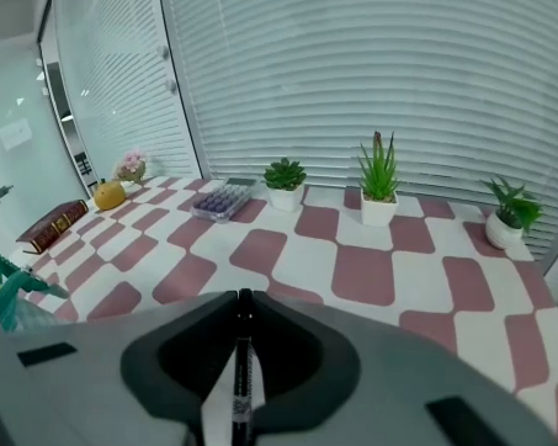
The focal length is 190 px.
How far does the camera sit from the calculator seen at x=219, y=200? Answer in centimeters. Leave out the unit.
32.9

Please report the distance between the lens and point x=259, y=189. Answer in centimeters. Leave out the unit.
40.9

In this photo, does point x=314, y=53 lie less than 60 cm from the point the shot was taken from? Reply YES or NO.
YES

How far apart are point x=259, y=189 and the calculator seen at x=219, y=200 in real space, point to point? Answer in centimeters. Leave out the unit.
10.9

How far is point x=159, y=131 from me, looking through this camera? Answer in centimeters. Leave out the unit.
49.7

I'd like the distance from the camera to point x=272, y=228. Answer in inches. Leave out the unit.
11.7

